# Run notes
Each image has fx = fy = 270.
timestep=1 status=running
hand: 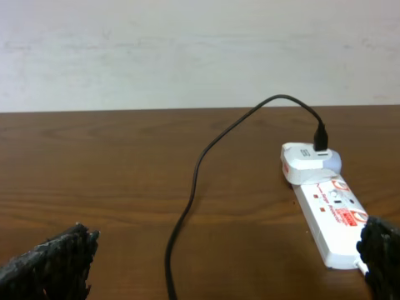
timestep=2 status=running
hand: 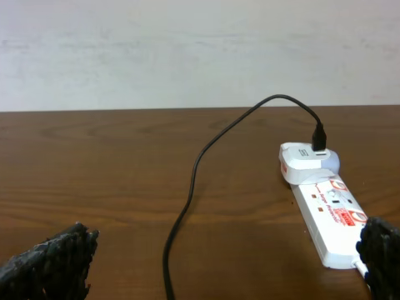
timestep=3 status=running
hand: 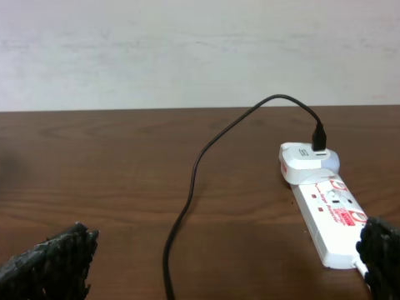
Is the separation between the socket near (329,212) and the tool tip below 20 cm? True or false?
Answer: False.
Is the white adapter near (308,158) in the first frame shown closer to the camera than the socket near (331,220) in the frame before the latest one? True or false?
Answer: False.
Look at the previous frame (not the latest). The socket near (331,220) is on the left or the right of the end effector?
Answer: Right.
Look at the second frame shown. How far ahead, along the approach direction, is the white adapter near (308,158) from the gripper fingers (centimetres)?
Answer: Roughly 23.2 cm.
